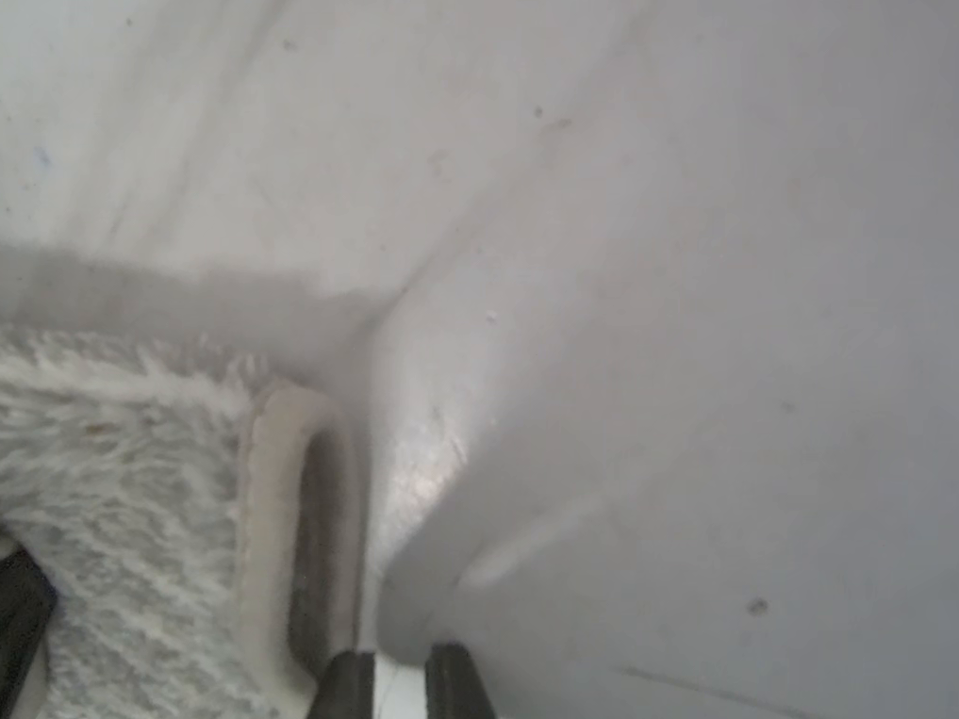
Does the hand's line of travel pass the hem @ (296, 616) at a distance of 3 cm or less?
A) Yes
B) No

A)

